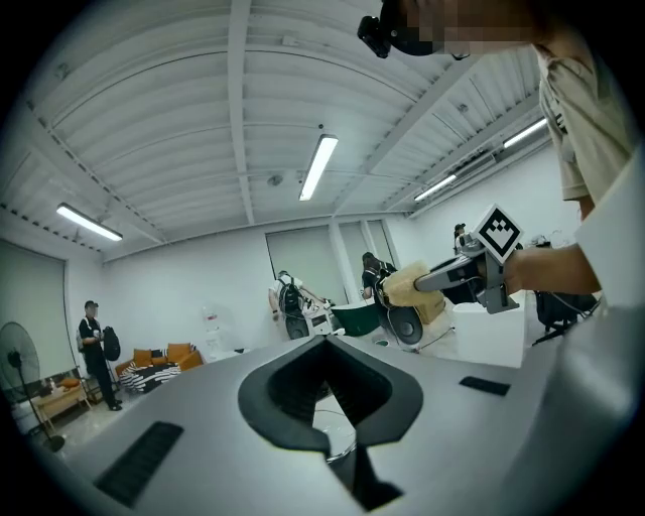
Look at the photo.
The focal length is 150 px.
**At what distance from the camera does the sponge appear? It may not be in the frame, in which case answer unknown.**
roughly 0.25 m

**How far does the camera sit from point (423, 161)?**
roughly 2.36 m

